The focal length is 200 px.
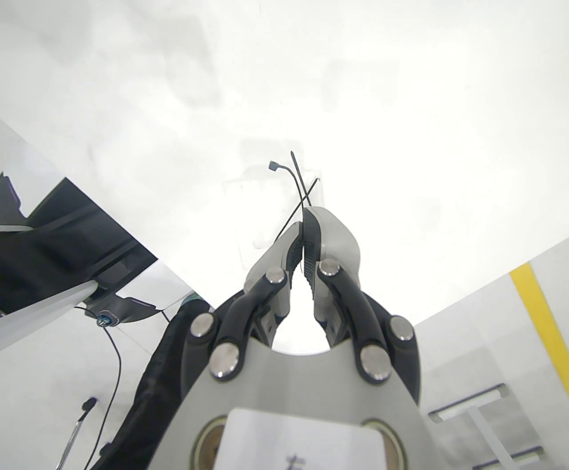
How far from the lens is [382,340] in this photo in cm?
6.3

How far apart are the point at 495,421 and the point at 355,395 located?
2256 millimetres

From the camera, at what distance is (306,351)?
297mm

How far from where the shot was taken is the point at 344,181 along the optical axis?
221 millimetres

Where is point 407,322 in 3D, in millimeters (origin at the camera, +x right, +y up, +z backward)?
(39, -37, -72)

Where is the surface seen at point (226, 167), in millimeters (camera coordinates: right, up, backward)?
(-83, 58, -219)

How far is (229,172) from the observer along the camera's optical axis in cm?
22.1

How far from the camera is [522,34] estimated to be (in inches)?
6.98

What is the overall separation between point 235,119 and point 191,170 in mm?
75

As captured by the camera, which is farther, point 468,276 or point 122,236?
point 122,236

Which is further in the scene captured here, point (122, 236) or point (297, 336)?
point (122, 236)

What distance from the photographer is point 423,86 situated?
0.192 meters

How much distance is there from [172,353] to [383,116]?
91.2 centimetres

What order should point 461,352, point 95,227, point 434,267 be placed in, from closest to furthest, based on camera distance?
point 434,267
point 95,227
point 461,352

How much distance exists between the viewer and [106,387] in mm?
1319

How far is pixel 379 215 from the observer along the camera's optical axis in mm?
232

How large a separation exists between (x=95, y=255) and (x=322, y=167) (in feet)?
2.346

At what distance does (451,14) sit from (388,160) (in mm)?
130

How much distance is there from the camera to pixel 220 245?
248mm

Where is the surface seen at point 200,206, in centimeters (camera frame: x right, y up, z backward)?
(-11.9, 1.6, -23.3)

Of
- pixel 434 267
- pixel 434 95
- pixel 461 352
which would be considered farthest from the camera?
pixel 461 352

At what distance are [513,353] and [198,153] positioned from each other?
6.104ft

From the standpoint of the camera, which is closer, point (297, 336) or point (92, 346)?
point (297, 336)
